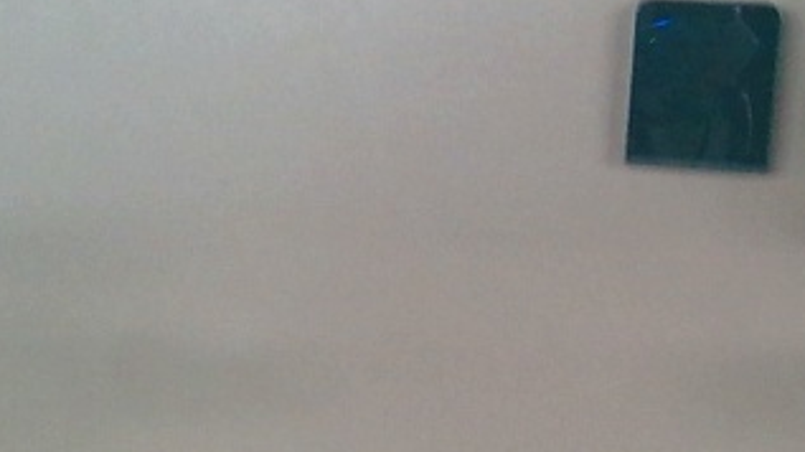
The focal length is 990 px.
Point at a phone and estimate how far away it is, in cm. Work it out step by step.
Pixel: (702, 82)
Opposite edges: (699, 171), (710, 1)
Apparent span = sqrt((710 - 699)^2 + (171 - 1)^2) = 170 px
True span ≈ 8.5 cm
Depth = focal length * true span / apparent span = 990 * 8.5 / 170 = 49.5 cm
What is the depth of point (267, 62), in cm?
52.5
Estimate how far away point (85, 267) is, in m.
0.565
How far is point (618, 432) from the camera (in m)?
0.535
